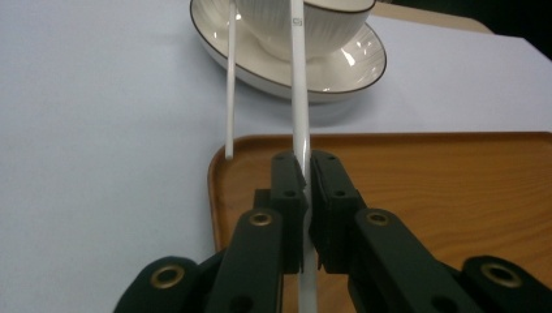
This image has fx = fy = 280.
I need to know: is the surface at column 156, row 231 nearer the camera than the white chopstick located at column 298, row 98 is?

No.

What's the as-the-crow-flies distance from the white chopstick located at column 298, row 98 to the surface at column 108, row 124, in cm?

About 13.4 cm.

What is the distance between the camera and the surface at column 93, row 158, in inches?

About 6.3 in.

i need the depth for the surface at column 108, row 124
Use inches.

About 7.0 in.

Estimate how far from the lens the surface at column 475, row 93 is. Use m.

About 0.337 m.

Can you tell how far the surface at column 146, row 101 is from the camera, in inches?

About 7.7 in.

